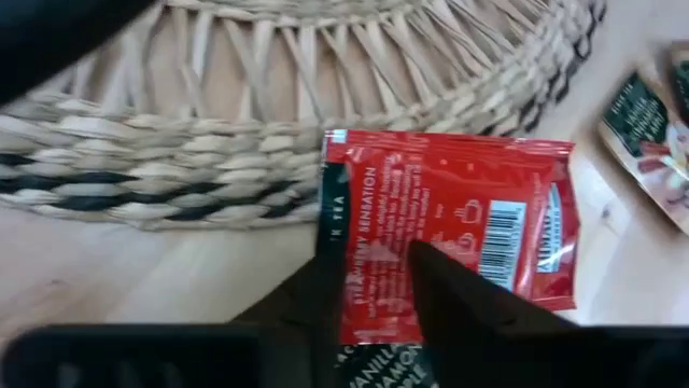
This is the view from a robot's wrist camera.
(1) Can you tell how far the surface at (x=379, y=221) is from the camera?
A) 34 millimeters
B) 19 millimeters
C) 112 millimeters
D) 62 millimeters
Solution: C
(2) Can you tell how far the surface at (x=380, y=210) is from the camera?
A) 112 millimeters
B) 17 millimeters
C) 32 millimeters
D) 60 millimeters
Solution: A
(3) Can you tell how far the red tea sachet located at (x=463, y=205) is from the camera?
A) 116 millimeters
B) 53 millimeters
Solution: A
